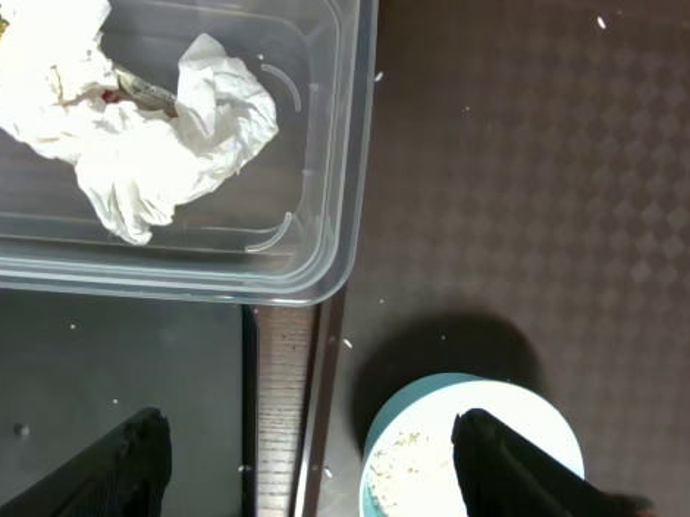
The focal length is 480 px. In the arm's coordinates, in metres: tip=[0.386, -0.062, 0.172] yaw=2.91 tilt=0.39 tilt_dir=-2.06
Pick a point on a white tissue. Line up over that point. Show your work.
White tissue: at (151, 159)
Where the gripper would land: (276, 298)
Gap right in the picture ≈ -0.054 m
Gap up in the picture ≈ 0.068 m
Picture right, in the arm's axes = (cos(yaw), sin(yaw)) = (cos(2.91), sin(2.91)) = (-0.973, 0.230)
Picture up, in the arm's axes = (-sin(yaw), cos(yaw)) = (-0.230, -0.973)
Move = gap right * picture right + gap up * picture up = -0.054 * (-0.973, 0.230) + 0.068 * (-0.230, -0.973) = (0.037, -0.079) m
New position = tip + move = (0.386, -0.062) + (0.037, -0.079) = (0.423, -0.141) m
Length of the move = sqrt(0.037^2 + (-0.079)^2) = 0.087 m
Lined up already (within 0.02 m)? 0.087 >= 0.02, so no
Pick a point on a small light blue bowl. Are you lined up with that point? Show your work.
Small light blue bowl: at (533, 420)
Where the gripper would land: (276, 298)
Gap right in the picture ≈ 0.134 m
Gap up in the picture ≈ -0.060 m
Picture right, in the arm's axes = (cos(yaw), sin(yaw)) = (cos(2.91), sin(2.91)) = (-0.973, 0.230)
Picture up, in the arm's axes = (-sin(yaw), cos(yaw)) = (-0.230, -0.973)
Move = gap right * picture right + gap up * picture up = 0.134 * (-0.973, 0.230) + (-0.060) * (-0.230, -0.973) = (-0.117, 0.089) m
New position = tip + move = (0.386, -0.062) + (-0.117, 0.089) = (0.269, 0.027) m
Length of the move = sqrt((-0.117)^2 + 0.089^2) = 0.147 m
Lined up (within 0.02 m)? 0.147 >= 0.02, so no
